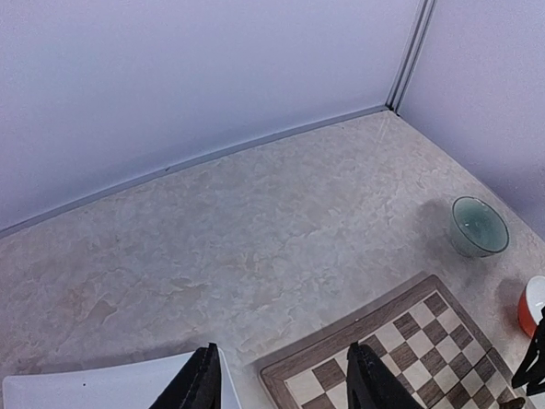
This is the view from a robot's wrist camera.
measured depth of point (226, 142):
0.624 m.
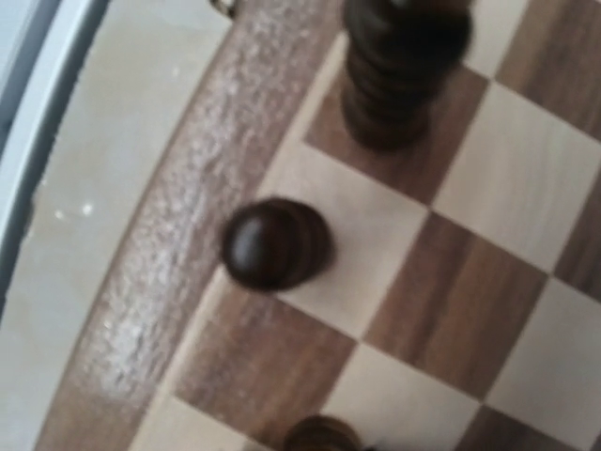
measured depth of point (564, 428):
0.093 m.
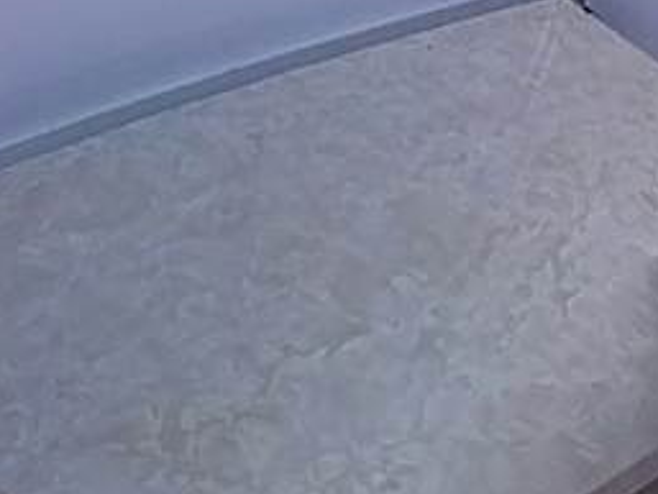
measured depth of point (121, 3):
0.566 m.
